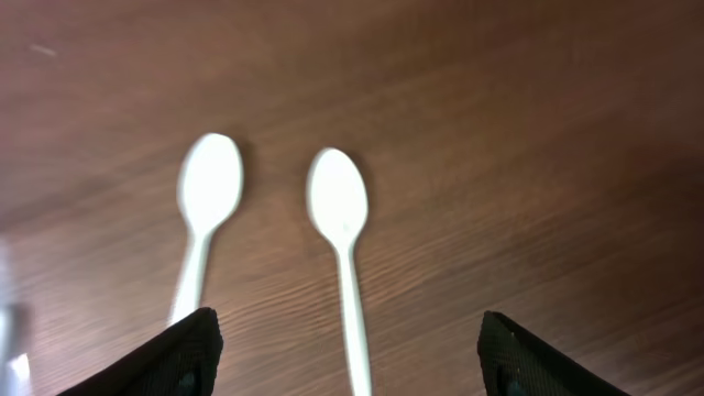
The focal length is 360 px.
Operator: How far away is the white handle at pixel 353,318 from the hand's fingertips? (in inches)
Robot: ~5.7 inches
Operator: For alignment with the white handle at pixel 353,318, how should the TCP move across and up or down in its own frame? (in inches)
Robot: right 0.1 inches, down 3.8 inches
